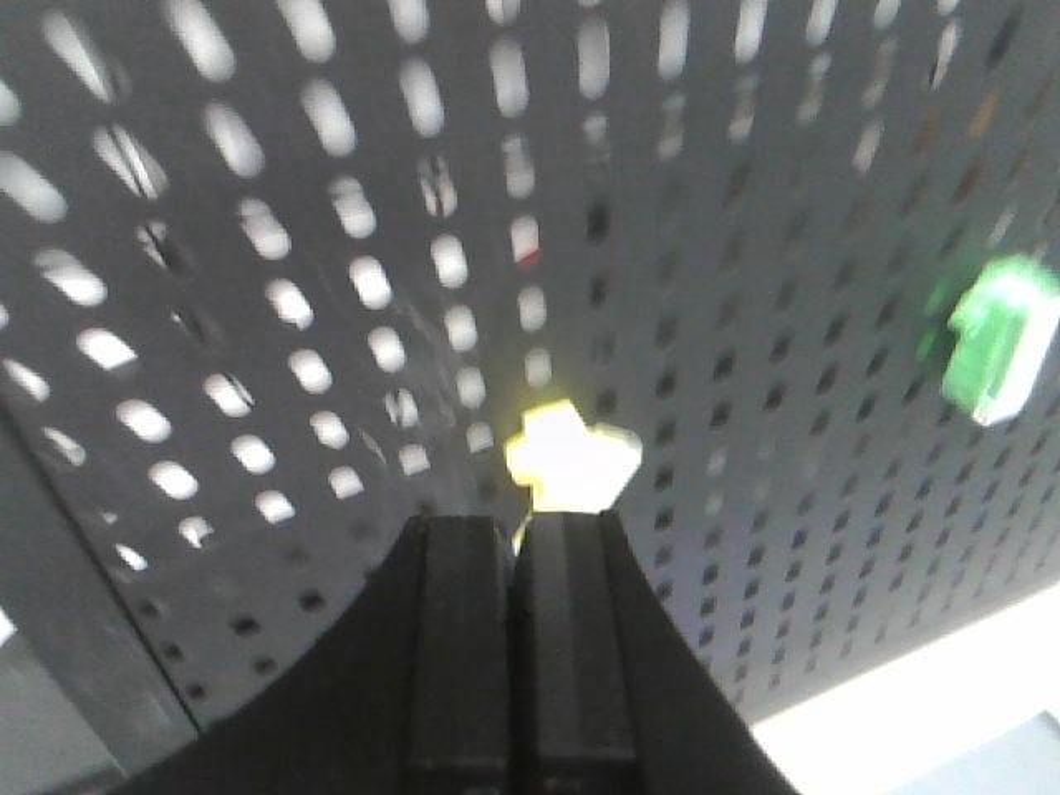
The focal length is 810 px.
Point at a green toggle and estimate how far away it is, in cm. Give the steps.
Position in the image: (1001, 342)
Opposite edges: (963, 408), (1037, 261)
Size in the image = sqrt((1037 - 963)^2 + (408 - 261)^2) = 165 px
Physical size: about 4.6 cm
Distance = focal length * physical size / size in the image = 810 * 4.6 / 165 = 22.6 cm
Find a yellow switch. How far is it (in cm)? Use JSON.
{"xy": [568, 456], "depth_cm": 19.1}
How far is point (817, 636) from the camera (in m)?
0.297
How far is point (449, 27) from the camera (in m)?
0.141
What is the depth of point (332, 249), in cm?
15.4
